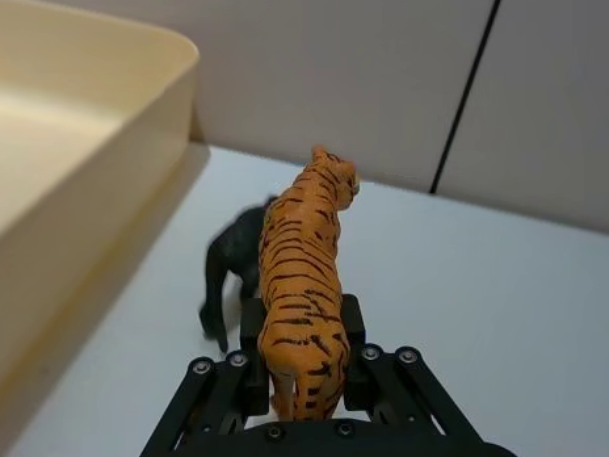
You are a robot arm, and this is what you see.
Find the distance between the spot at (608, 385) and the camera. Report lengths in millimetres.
About 288 millimetres

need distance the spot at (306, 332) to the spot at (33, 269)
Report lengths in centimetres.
About 11.9 centimetres

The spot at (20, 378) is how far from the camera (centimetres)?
About 22.3 centimetres

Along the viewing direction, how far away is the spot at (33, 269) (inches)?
About 7.9 inches

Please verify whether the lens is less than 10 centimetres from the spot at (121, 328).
No

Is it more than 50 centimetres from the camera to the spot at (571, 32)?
No

